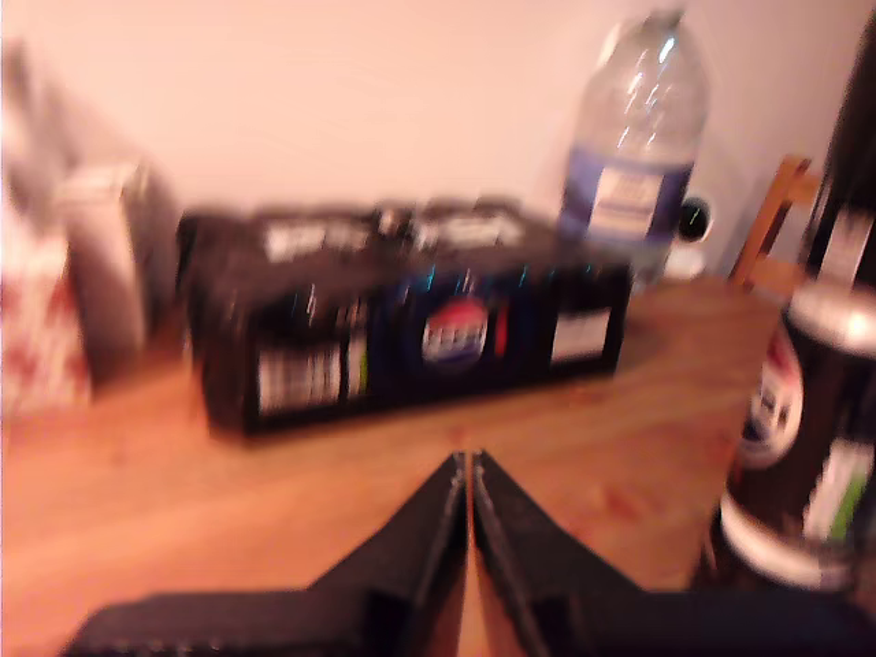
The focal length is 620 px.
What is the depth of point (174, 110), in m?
0.600
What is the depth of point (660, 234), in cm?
77.6
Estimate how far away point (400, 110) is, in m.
0.695
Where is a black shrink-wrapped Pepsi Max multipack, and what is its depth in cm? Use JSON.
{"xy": [326, 311], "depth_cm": 45.3}
